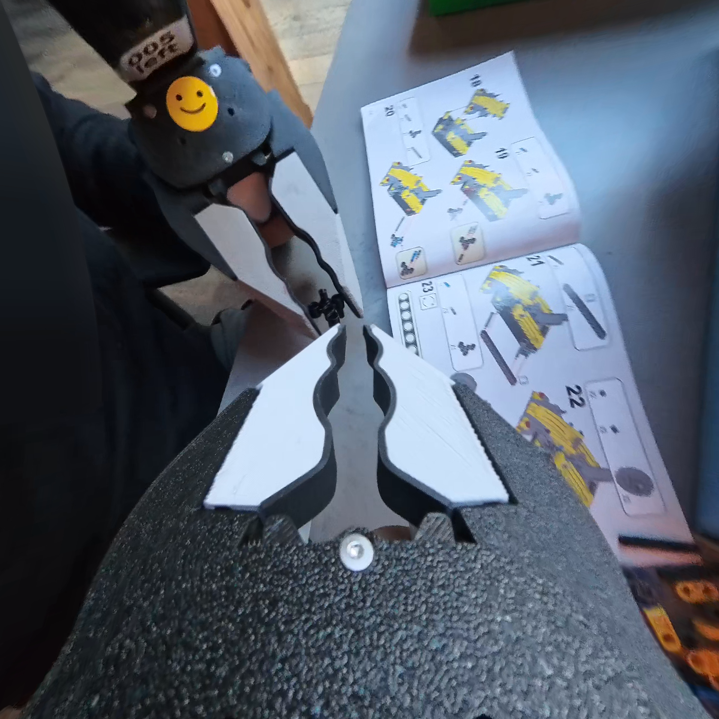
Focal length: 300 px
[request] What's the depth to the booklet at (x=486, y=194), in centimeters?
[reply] About 20.7 centimeters
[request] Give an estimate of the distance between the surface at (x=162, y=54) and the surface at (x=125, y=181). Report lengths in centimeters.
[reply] About 18.4 centimeters
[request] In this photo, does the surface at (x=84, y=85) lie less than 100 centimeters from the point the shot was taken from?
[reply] No
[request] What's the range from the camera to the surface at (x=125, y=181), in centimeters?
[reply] About 27.6 centimeters
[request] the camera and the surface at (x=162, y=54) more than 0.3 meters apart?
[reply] No
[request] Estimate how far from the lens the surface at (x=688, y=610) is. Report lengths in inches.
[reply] About 5.5 inches
